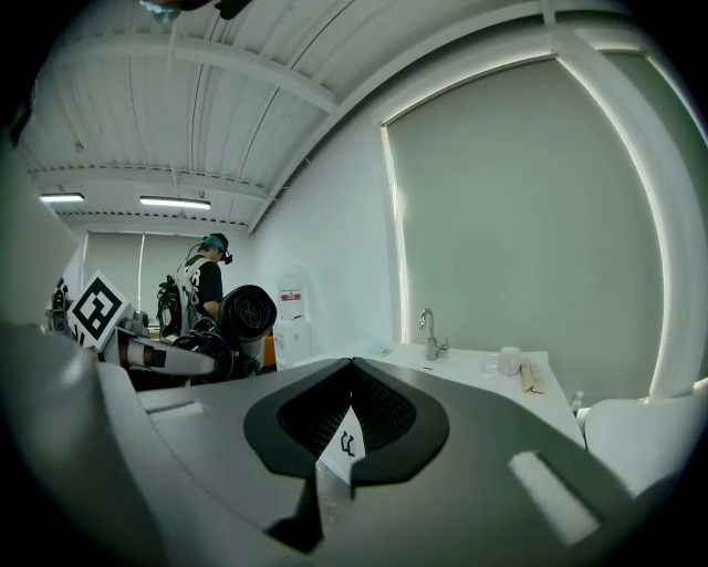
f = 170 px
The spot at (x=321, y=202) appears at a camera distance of 151 cm.
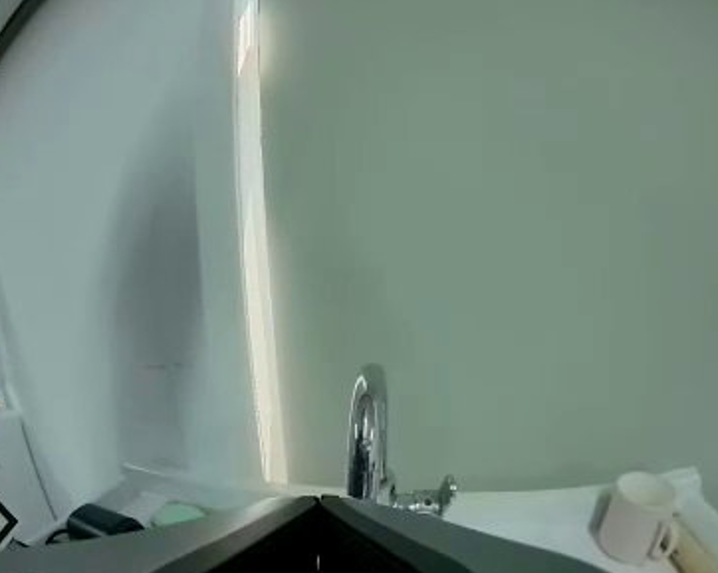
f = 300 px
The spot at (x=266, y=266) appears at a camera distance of 55 cm.
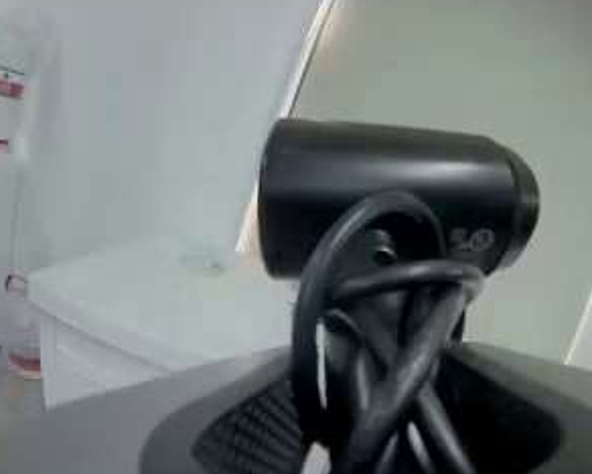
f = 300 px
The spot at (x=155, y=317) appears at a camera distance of 59 cm.
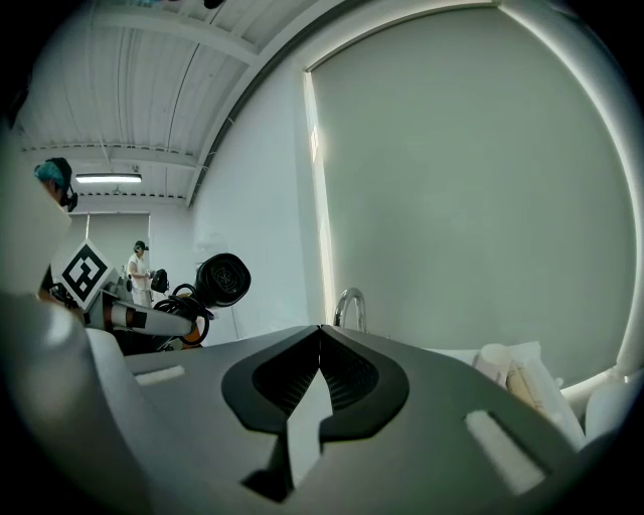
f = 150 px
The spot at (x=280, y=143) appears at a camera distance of 68 cm.
